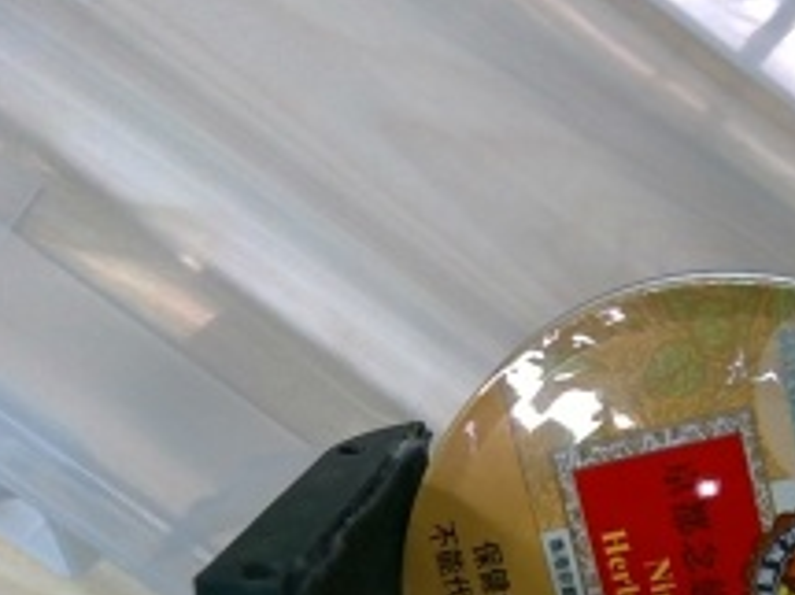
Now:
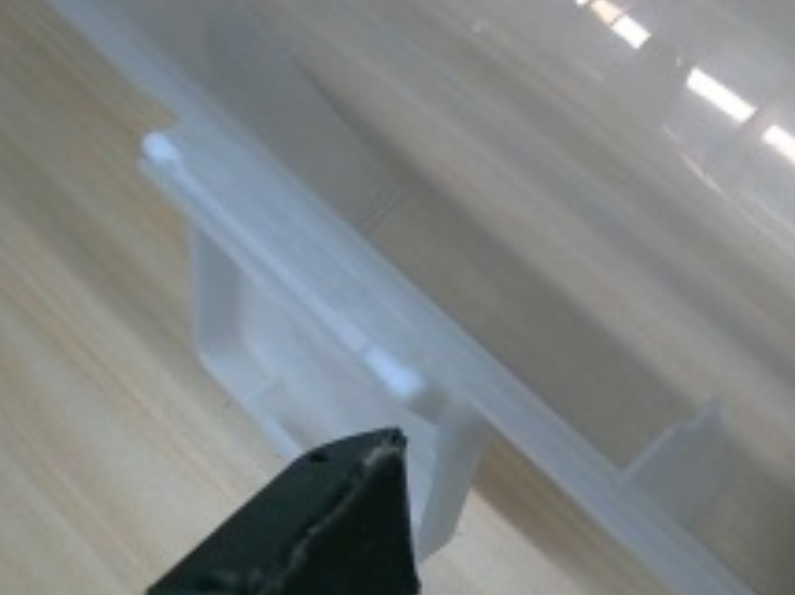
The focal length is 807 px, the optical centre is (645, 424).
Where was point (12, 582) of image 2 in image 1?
out of view
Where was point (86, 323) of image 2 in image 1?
out of view
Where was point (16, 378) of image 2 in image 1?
out of view
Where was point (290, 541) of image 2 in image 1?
on the gripper
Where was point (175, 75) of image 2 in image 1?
out of view
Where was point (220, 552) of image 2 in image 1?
on the gripper
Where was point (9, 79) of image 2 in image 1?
out of view
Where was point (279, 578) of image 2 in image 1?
on the gripper
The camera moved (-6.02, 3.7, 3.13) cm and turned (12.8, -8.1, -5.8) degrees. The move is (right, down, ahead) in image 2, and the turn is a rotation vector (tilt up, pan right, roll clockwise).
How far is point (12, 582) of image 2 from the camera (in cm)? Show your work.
Match in image 1: out of view, so can't triangulate
Depth ≈ 21.7 cm
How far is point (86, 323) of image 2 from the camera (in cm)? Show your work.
Match in image 1: out of view, so can't triangulate
Depth ≈ 23.0 cm
